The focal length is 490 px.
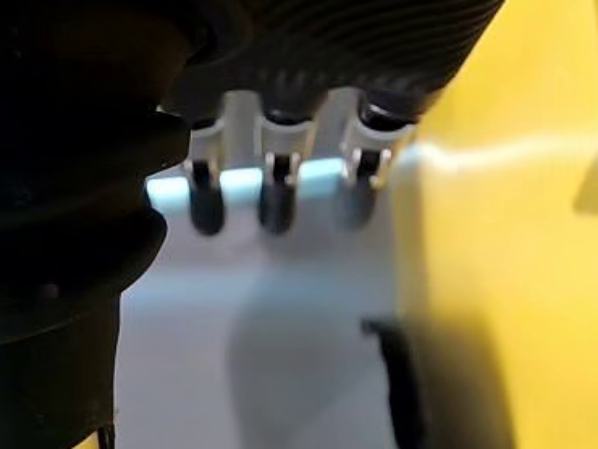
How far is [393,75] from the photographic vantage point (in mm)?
97

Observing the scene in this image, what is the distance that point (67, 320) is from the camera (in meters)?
0.058

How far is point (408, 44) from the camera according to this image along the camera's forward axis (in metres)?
0.090

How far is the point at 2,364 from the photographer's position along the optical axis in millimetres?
56

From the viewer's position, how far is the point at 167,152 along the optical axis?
0.221 ft

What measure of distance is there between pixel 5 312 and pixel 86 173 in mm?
19

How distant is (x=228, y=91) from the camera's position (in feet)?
0.338

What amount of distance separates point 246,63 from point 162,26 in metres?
0.030

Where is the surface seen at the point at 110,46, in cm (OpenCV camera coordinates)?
(-2.1, -2.0, 5.5)

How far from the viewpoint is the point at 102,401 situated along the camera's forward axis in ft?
0.239

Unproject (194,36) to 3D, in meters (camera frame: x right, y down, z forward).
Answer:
(-0.014, -0.025, 0.067)

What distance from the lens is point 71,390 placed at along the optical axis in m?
0.066

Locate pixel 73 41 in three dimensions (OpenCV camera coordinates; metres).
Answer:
(-0.024, -0.019, 0.051)

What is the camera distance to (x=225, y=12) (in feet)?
0.213
